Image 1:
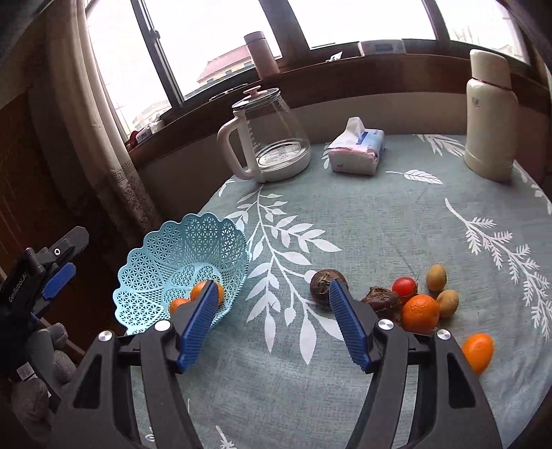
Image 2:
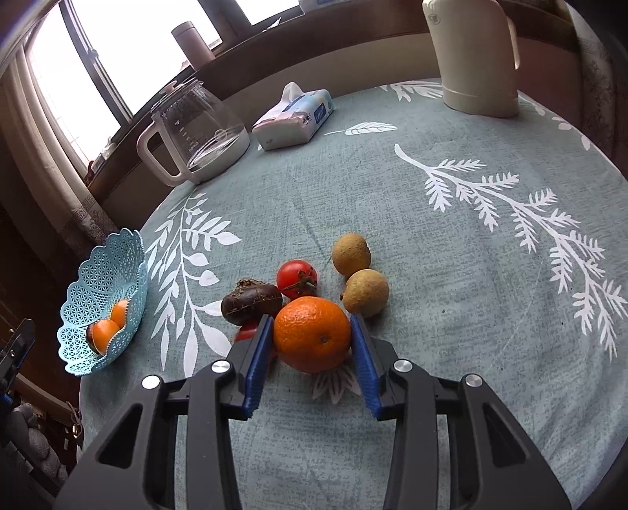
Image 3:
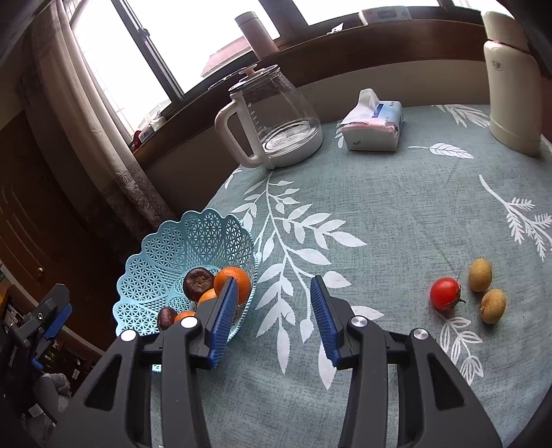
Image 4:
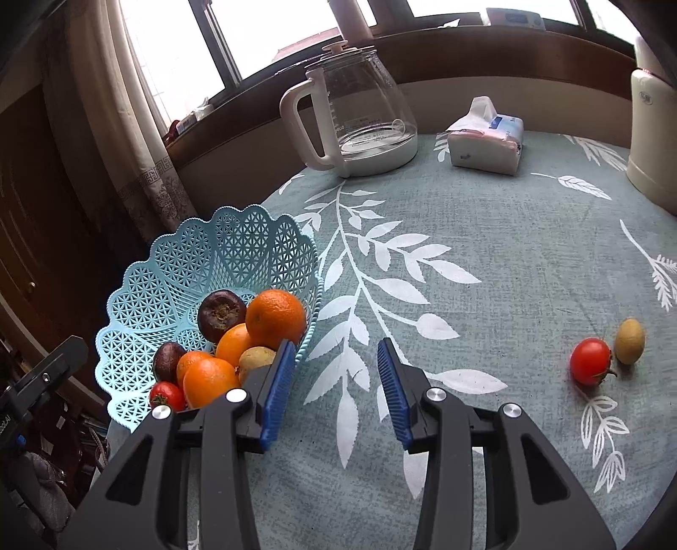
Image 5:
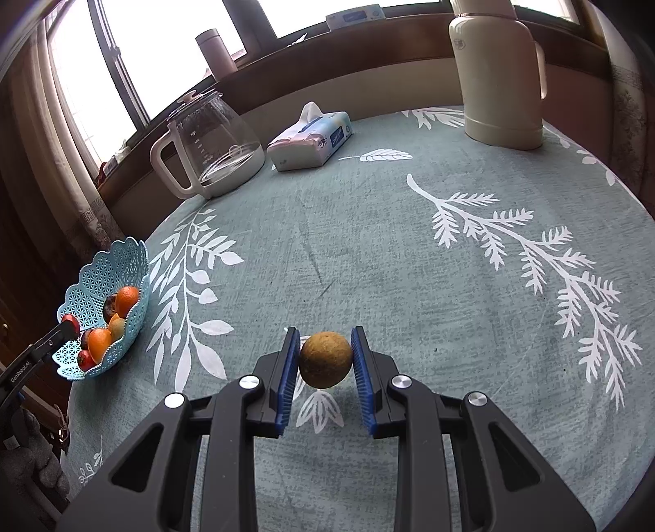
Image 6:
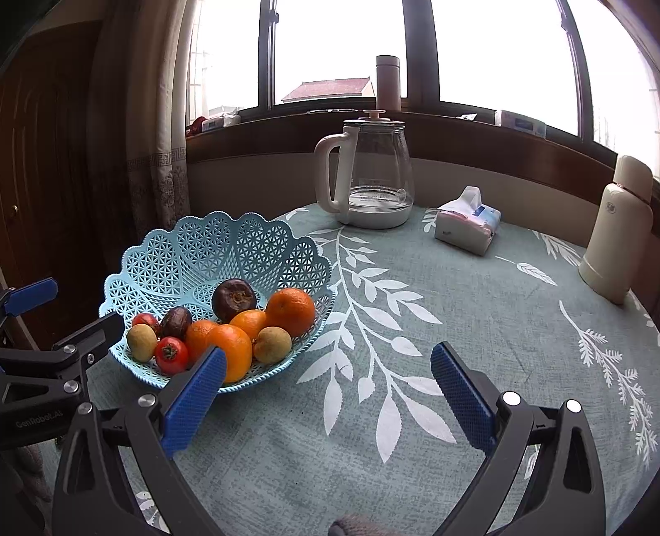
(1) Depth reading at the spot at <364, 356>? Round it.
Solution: 20 cm
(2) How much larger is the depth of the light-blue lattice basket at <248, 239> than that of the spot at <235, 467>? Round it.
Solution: 17 cm
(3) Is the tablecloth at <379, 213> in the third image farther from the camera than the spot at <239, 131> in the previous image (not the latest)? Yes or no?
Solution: No
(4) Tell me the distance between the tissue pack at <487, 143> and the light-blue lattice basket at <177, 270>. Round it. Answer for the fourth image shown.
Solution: 38 cm
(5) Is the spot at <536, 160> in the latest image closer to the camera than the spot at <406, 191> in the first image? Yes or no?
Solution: No
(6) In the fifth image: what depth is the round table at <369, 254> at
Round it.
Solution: 19 cm
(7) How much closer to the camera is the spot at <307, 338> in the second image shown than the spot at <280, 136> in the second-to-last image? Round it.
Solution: 26 cm
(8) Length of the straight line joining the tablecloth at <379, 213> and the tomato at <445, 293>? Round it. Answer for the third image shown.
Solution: 13 cm
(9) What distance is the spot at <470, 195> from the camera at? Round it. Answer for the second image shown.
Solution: 16 cm
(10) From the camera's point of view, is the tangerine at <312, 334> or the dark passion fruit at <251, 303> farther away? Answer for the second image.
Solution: The dark passion fruit
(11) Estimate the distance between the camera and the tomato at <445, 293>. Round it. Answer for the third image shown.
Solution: 12 cm
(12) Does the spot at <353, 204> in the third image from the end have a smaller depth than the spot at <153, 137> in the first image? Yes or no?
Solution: Yes
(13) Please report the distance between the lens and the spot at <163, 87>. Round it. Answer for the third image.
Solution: 65 cm
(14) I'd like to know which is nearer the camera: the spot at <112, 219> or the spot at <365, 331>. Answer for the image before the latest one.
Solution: The spot at <365, 331>
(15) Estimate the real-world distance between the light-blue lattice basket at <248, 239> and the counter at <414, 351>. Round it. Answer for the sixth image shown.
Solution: 22 cm
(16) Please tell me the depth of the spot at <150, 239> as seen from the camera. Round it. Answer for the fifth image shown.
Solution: 41 cm
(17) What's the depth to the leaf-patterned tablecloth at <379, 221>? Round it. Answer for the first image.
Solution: 27 cm
